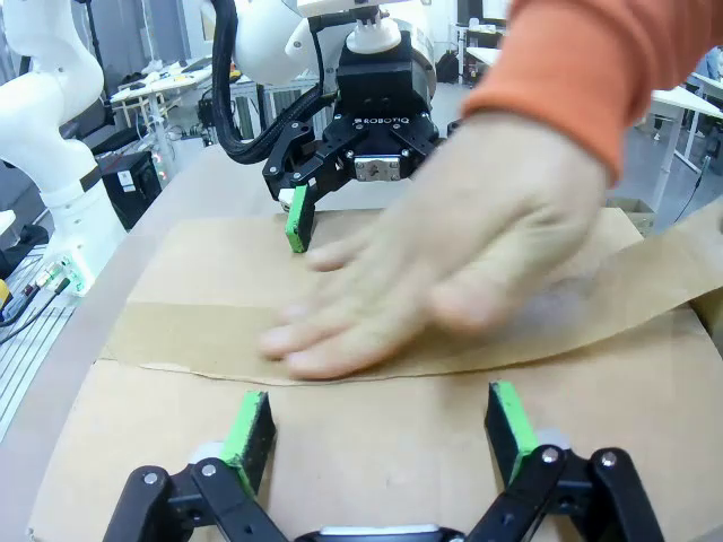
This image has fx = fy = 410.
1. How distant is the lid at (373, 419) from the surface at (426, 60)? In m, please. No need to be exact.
I get 0.26 meters.
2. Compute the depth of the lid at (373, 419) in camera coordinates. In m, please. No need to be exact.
0.15 meters, roughly.
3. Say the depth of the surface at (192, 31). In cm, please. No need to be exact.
Maybe 426 centimeters.
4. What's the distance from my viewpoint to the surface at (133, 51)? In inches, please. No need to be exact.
141 inches.
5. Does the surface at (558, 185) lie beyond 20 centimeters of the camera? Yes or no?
no
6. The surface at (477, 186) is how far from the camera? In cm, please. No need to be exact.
Its depth is about 15 centimeters.
